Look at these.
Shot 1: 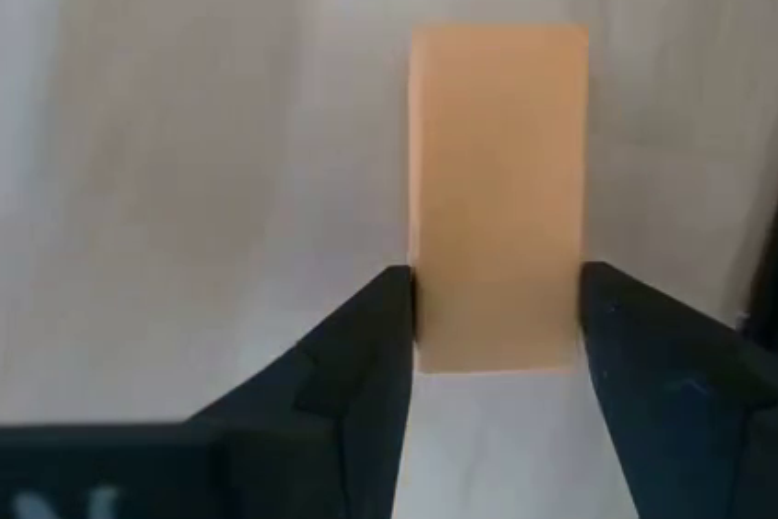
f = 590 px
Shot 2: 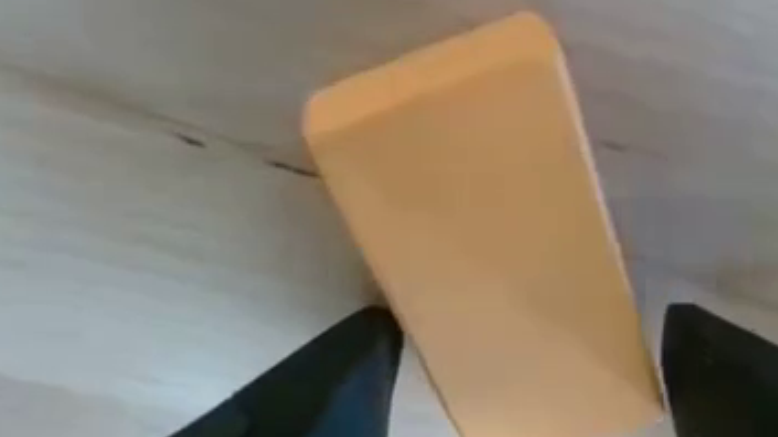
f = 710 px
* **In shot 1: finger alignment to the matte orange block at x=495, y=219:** left: 0.1cm, then up: 1.9cm
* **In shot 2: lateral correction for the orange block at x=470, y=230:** left
